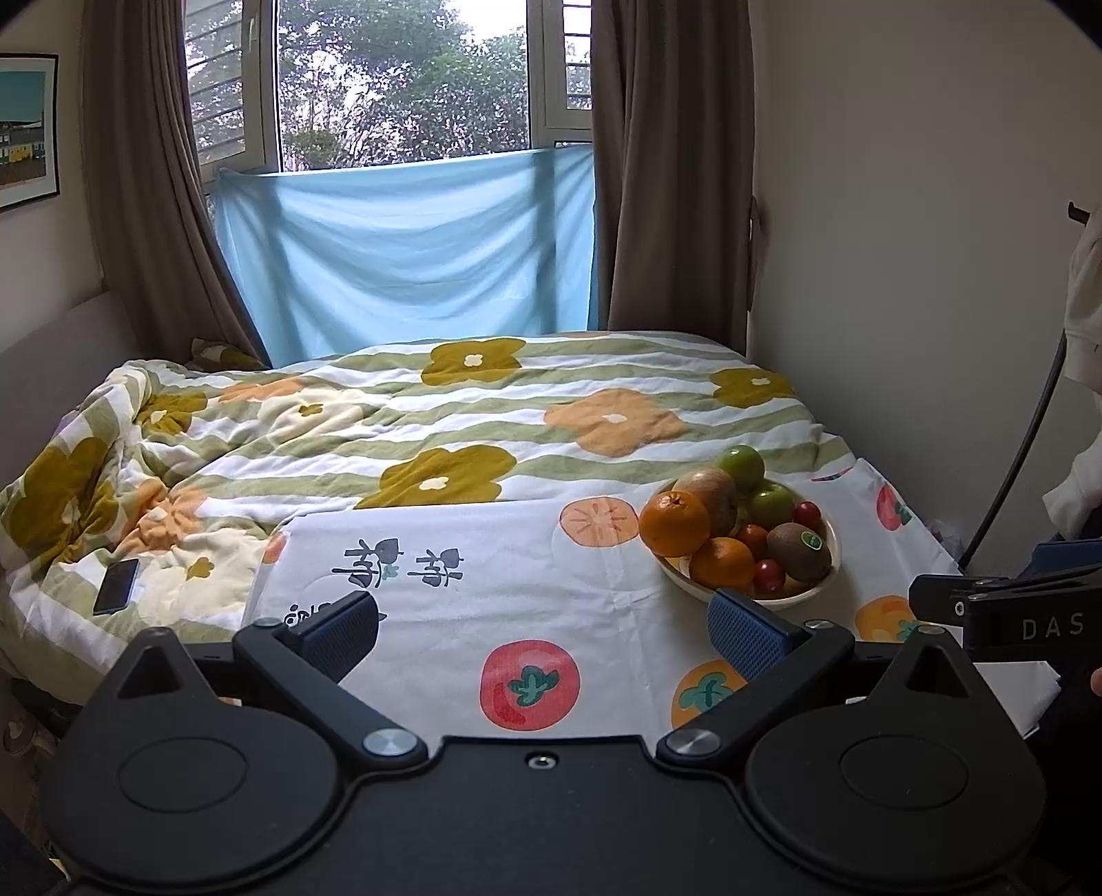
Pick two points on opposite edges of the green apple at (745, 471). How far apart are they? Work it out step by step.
True span: about 4.9 cm
Opposite edges: (729, 448), (757, 487)
Span in the image = sqrt((757 - 729)^2 + (487 - 448)^2) = 48 px
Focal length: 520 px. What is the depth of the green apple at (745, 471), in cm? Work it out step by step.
Distance = focal length * true span / span in the image = 520 * 4.9 / 48 = 53.1 cm
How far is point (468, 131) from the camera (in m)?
1.391
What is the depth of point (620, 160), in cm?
136.2
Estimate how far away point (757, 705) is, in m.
0.070
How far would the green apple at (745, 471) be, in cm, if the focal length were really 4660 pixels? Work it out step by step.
Distance = focal length * true span / span in the image = 4660 * 4.9 / 48 = 475.7 cm
